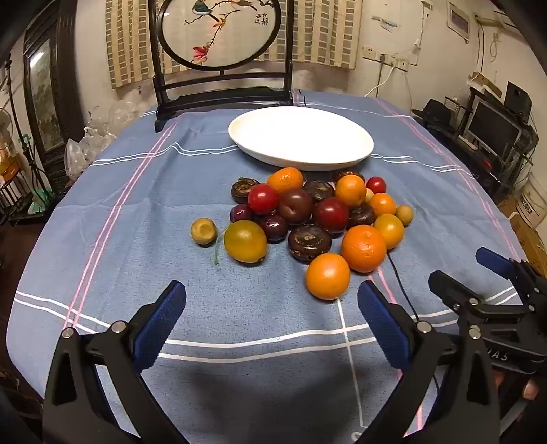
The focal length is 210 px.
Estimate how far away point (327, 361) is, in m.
0.131
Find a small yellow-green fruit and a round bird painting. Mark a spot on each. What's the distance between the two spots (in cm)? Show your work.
Small yellow-green fruit: at (203, 231), depth ≈ 20.1 cm
Round bird painting: at (222, 51), depth ≈ 37.6 cm
Offset in the image plane ≈ 43.6 cm
Depth offset = 37.6 − 20.1 = 17.5 cm
Total distance = √(offset in the image plane² + depth offset²) = √(43.6² + 17.5²) = 47.0 cm
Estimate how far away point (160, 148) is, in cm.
35.6
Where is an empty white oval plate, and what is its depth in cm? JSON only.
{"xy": [301, 136], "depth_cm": 37.7}
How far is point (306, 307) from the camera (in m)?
0.166
